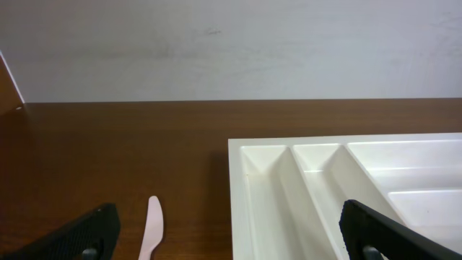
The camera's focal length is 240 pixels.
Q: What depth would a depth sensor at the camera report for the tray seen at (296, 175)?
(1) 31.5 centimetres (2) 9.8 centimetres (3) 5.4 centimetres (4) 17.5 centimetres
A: (1)
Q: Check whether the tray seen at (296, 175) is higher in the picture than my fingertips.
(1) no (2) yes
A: (2)
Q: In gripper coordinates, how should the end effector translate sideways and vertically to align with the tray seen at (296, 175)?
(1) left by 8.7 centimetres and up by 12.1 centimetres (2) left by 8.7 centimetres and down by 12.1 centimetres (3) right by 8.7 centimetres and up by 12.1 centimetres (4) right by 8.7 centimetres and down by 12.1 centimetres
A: (4)
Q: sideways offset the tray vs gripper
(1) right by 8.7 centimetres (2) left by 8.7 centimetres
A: (1)
